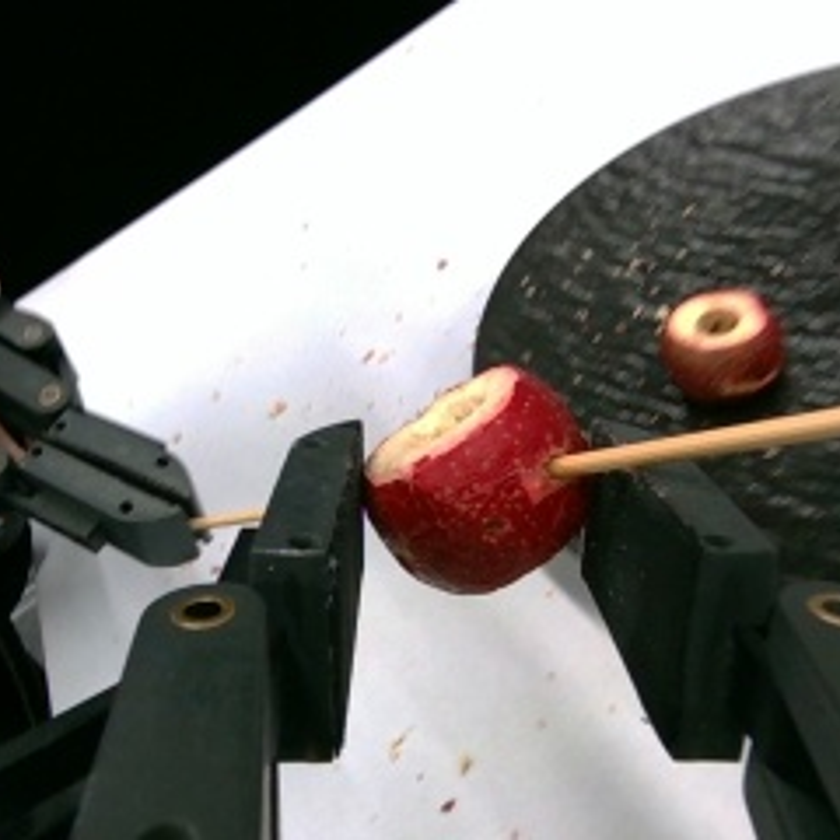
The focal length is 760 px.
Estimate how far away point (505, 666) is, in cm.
19.0
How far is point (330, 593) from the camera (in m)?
0.072
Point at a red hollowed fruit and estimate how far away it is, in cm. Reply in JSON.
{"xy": [474, 516], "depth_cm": 8.7}
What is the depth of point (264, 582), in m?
0.070
